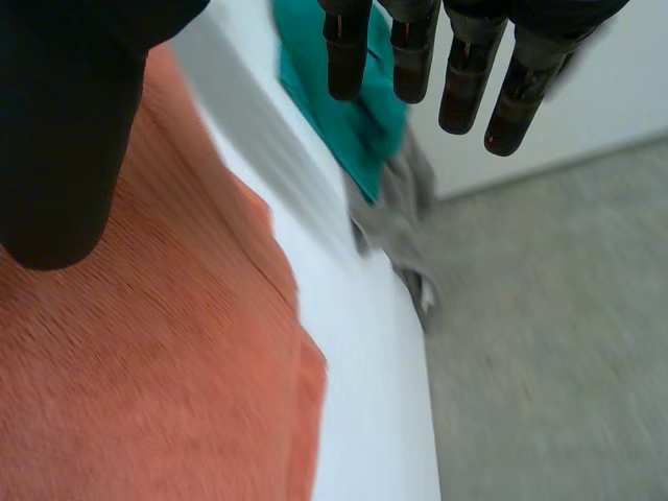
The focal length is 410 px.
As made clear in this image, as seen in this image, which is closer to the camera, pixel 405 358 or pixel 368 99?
pixel 368 99

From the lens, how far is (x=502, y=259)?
2.416ft

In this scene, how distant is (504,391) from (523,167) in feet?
1.41

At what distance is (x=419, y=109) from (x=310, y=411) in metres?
0.57

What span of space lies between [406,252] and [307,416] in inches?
15.58

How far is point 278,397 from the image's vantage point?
0.26 meters

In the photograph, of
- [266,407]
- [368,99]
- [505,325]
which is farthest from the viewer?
[505,325]

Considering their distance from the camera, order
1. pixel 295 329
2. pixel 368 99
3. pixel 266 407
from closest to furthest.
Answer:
pixel 266 407, pixel 295 329, pixel 368 99

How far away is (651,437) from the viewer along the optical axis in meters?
0.51

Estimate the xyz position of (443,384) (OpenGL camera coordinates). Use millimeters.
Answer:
(181, -221, -659)

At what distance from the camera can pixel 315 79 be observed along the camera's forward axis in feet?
1.43

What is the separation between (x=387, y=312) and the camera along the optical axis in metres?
0.54

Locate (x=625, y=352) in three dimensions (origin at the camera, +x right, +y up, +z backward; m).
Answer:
(0.413, -0.147, -0.569)

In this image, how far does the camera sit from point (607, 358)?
57.4 centimetres

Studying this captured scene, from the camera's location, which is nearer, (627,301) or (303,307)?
(303,307)

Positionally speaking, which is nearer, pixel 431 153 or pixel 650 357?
pixel 650 357

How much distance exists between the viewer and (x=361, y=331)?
43.0 cm

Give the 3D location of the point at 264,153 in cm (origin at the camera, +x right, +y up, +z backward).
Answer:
(-5.4, 7.6, -33.7)

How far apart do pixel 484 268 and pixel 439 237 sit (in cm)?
11.9

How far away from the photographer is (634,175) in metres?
0.71

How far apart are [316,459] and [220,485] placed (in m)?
0.11

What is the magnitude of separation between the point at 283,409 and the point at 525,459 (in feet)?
1.49

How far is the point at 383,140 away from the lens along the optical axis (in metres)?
0.48
